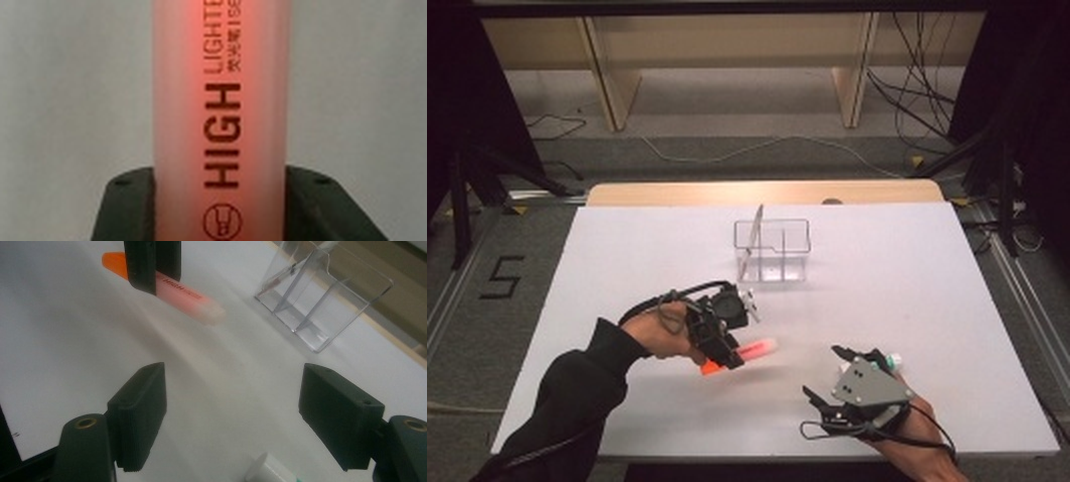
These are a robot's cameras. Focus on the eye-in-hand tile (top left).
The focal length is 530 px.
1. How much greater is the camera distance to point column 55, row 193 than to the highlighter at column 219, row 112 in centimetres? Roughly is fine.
7 centimetres
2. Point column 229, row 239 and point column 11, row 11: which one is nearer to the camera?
point column 229, row 239
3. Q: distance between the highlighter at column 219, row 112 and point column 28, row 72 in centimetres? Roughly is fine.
9 centimetres
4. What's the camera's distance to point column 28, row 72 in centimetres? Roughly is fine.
15 centimetres
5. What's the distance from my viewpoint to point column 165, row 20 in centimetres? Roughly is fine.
8 centimetres
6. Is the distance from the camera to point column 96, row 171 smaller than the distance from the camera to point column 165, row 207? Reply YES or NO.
NO
